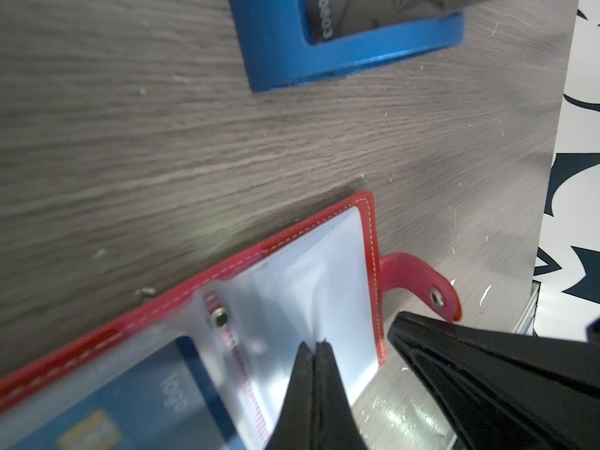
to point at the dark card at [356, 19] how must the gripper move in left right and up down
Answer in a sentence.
Move the gripper 13 mm right and 101 mm up.
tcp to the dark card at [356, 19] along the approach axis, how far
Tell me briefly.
About 18 mm along the axis.
